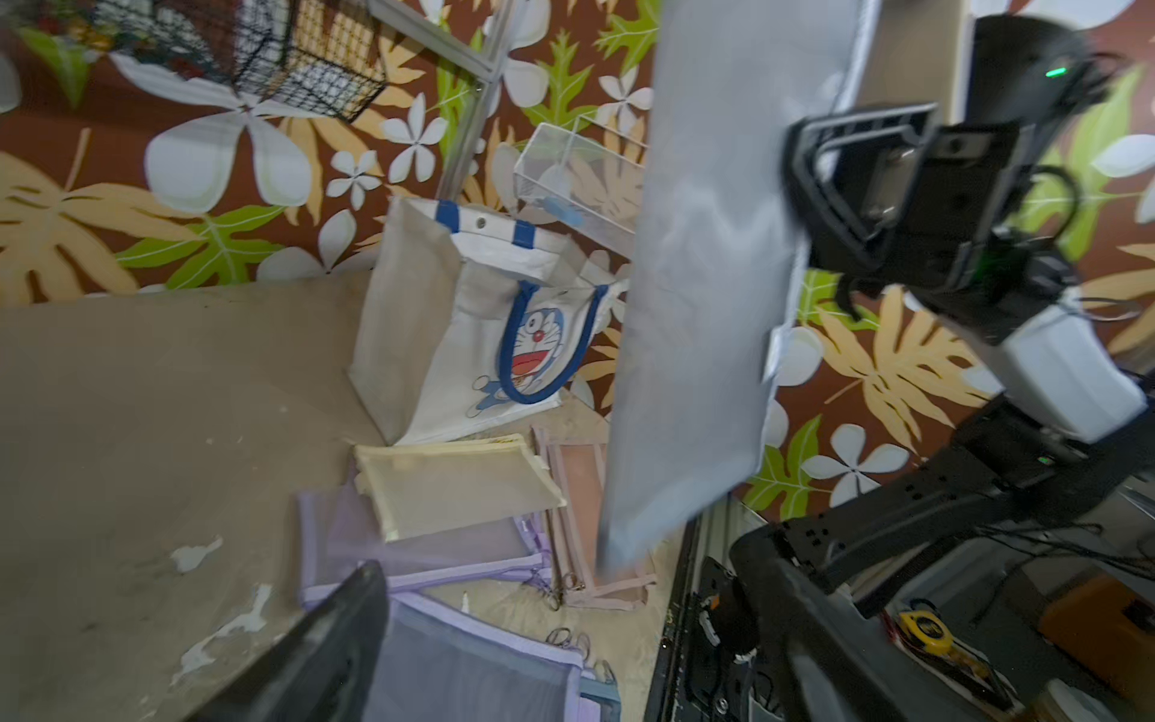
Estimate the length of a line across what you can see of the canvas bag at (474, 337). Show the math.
Real size ≈ 28.6 cm
Edge pixels: (364, 308), (579, 365)
Size in the image = √((579 - 364)² + (365 - 308)²) = 222 px
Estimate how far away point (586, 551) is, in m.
0.473
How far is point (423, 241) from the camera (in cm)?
43.8
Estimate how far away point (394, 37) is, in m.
0.576
